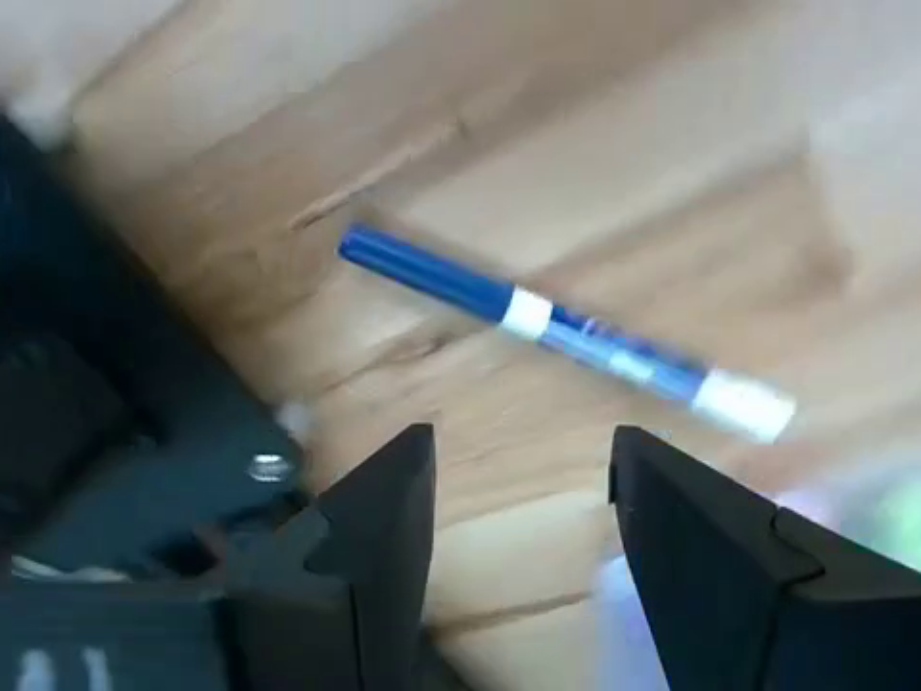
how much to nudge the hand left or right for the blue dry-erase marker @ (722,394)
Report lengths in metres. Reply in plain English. Maybe 0.062 metres to the right.
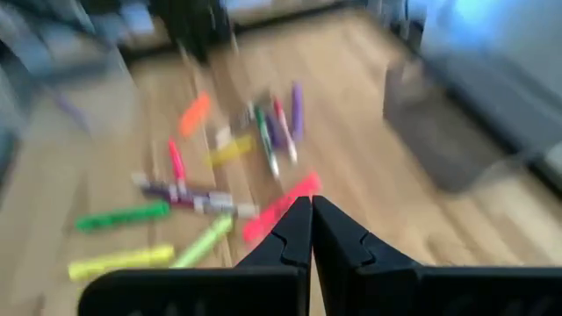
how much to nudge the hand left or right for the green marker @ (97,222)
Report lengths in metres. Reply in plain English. Maybe 0.260 metres to the left.
